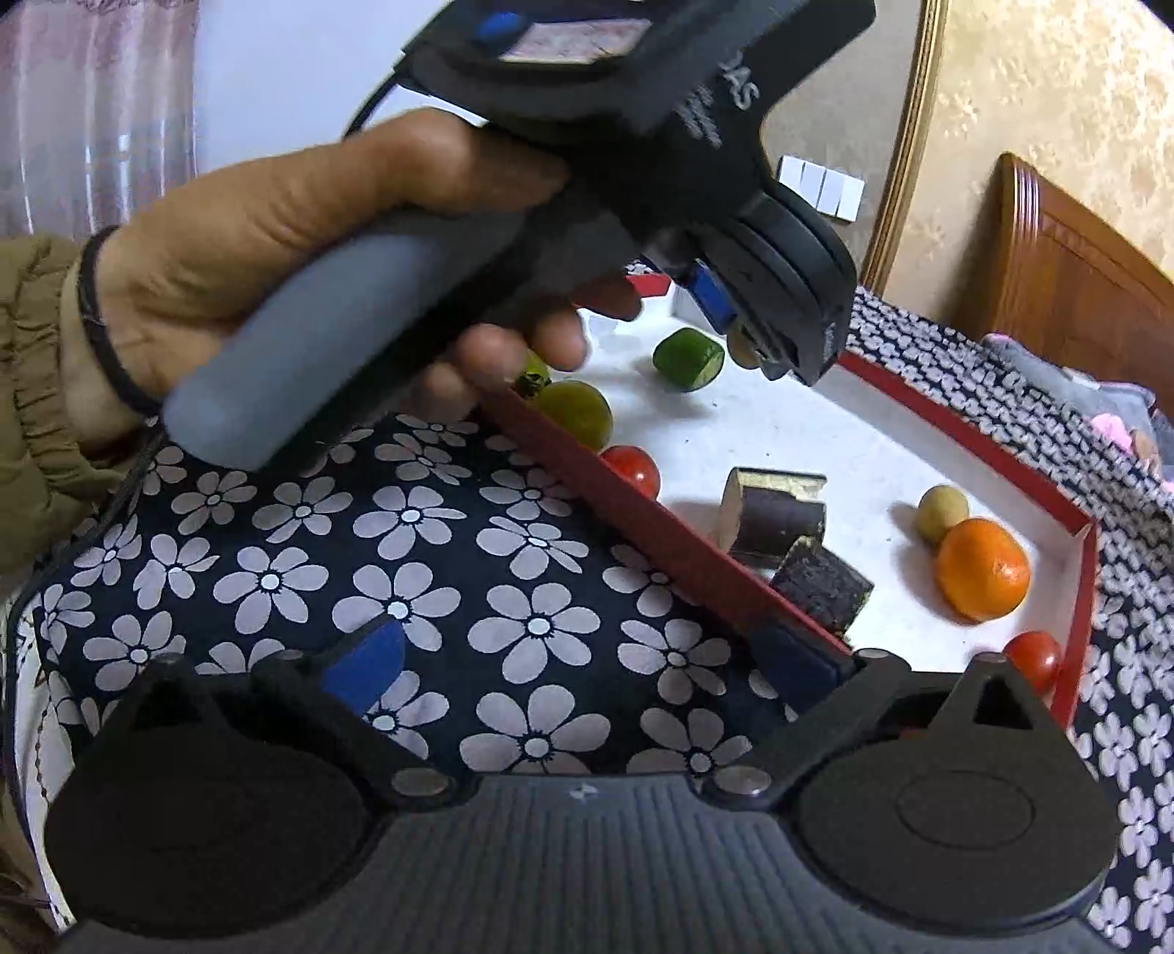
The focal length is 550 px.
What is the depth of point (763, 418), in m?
0.281
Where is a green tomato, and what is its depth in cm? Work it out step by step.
Pixel: (577, 412)
Edges: (549, 386), (611, 434)
Size in pixels = √((611 − 549)² + (434 − 386)²) = 78 px
Actual size ≈ 3.3 cm
Distance from the camera = focal length × actual size ÷ size in pixels = 550 × 3.3 ÷ 78 = 23.3 cm
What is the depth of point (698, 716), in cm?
14.5
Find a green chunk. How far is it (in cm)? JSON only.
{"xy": [688, 358], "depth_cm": 28.3}
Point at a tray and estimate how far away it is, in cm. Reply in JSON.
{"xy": [661, 544], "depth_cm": 18.0}
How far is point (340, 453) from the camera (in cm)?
20.9
